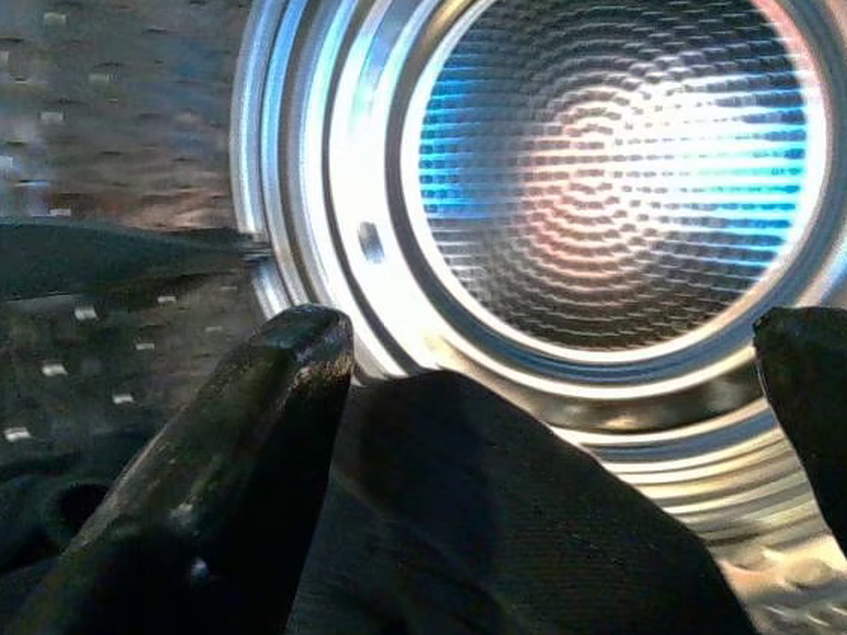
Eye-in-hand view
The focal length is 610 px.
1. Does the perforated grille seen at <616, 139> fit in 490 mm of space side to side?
yes
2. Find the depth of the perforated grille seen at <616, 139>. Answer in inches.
18.0
